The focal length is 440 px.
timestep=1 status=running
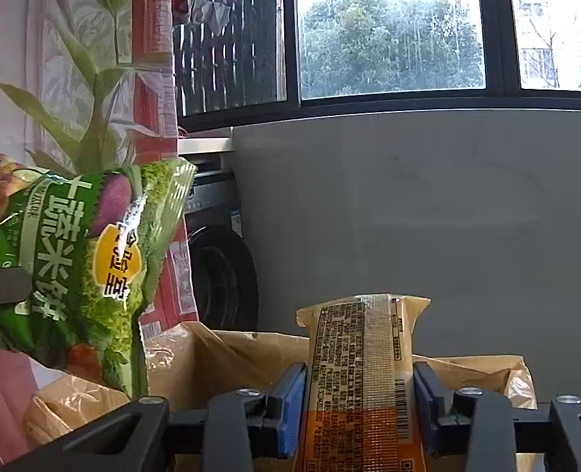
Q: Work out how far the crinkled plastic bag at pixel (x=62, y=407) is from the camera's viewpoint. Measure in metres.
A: 0.263 m
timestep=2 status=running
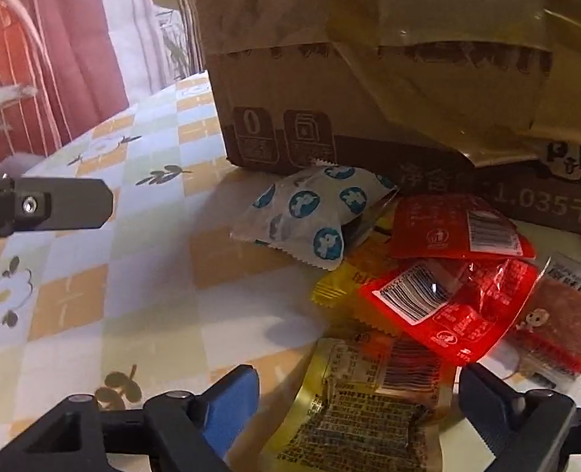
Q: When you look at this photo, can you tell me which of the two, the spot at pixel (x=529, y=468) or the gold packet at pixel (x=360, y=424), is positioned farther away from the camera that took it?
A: the gold packet at pixel (x=360, y=424)
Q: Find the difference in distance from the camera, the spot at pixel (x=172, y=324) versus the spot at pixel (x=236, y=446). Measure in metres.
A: 0.060 m
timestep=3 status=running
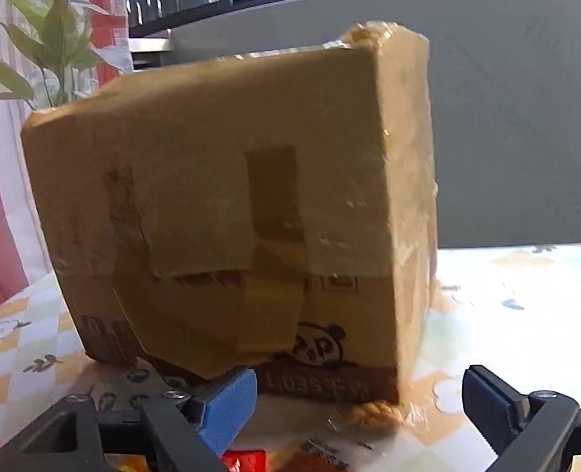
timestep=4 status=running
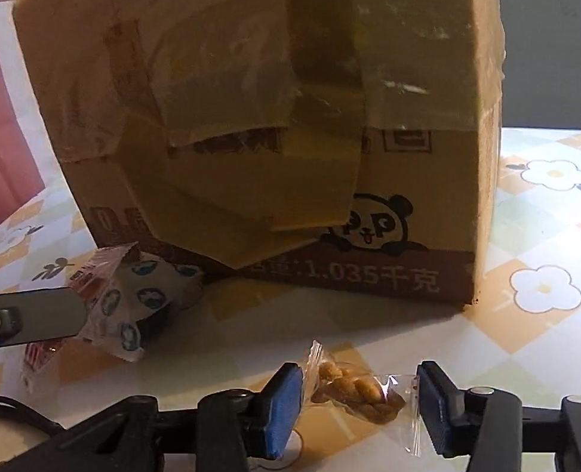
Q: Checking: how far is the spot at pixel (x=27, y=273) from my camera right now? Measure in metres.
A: 0.371 m
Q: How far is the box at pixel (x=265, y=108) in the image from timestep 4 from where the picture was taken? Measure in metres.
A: 0.193 m
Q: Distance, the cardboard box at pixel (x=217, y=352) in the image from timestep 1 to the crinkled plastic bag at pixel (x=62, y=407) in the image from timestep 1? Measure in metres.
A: 0.155 m
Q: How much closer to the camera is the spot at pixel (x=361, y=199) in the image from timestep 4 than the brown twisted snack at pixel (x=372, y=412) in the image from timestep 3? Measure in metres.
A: 0.041 m
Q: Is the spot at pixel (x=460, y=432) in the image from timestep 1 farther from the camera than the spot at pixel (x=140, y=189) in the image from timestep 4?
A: nope
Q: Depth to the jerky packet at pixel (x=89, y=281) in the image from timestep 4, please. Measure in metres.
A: 0.255 m
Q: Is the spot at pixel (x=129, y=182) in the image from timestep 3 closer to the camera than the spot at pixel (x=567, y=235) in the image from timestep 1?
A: yep
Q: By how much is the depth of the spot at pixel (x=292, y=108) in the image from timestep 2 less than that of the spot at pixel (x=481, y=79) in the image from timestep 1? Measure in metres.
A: 1.031 m
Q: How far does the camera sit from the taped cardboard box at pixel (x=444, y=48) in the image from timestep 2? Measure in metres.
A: 0.192 m
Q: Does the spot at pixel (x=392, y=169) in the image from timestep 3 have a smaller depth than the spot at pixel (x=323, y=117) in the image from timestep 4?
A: nope
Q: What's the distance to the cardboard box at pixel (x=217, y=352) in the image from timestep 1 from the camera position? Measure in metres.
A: 0.385 m
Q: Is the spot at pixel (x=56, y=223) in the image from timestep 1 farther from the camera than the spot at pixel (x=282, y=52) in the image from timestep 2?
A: nope
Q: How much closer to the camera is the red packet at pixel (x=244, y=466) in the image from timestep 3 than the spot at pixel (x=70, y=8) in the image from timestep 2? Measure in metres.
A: 0.261 m
